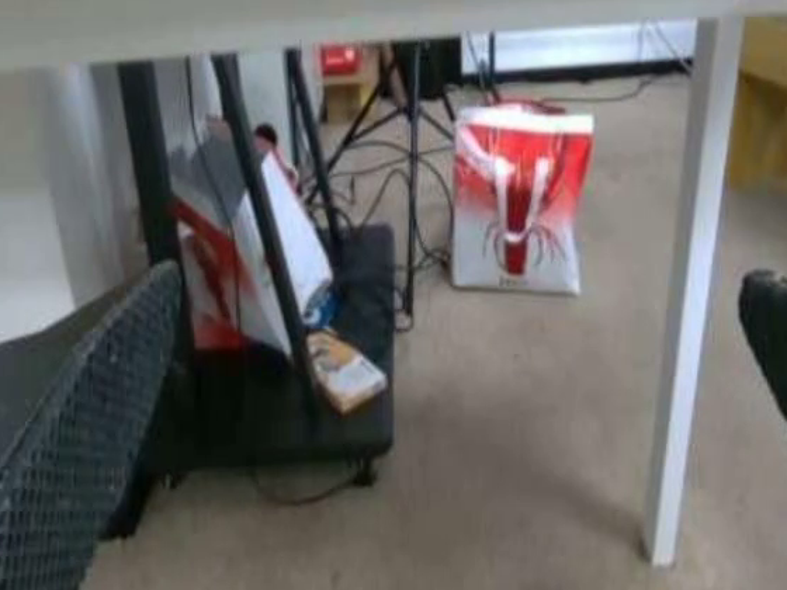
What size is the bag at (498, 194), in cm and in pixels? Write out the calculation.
Real size ≈ 26.3 cm
Edges: (454, 191), (577, 200)
Size in the image = sqrt((577 - 454)^2 + (200 - 191)^2) = 123 px
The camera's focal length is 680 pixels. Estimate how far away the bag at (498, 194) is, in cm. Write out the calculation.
Distance = focal length * real size / size in the image = 680 * 26.3 / 123 = 145.4 cm
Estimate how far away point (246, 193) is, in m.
1.07
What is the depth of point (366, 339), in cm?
126.5
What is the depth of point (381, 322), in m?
1.31
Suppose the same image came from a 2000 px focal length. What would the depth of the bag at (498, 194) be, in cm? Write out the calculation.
Distance = focal length * real size / size in the image = 2000 * 26.3 / 123 = 427.6 cm
